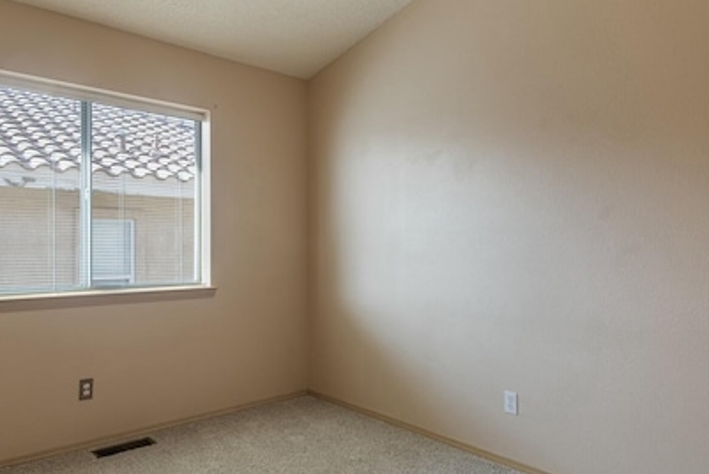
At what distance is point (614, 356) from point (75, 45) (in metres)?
3.09

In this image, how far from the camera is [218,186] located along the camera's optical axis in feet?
11.5

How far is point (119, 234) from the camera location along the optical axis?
3.14 metres

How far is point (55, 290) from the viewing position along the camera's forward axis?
286cm

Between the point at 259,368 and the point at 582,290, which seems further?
the point at 259,368

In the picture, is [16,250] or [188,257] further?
[188,257]

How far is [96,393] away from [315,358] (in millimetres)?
1555

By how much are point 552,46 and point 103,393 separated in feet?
9.65

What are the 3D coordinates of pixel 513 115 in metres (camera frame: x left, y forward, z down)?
(-0.79, 2.83, -0.61)

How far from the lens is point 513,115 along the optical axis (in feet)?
9.28

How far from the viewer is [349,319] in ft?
12.2

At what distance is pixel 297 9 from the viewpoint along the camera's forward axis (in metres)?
3.16

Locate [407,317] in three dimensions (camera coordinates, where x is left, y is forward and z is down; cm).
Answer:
(-31, 335, 48)

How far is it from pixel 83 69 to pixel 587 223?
2685 millimetres

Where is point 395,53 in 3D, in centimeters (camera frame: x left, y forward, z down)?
(-24, 338, -112)

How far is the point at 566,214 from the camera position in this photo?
264 cm

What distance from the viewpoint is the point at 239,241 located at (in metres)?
3.63

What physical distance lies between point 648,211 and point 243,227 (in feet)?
7.65

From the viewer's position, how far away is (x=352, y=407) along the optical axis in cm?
368

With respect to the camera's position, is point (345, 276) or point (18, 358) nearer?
point (18, 358)

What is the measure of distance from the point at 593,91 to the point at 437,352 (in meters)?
1.57
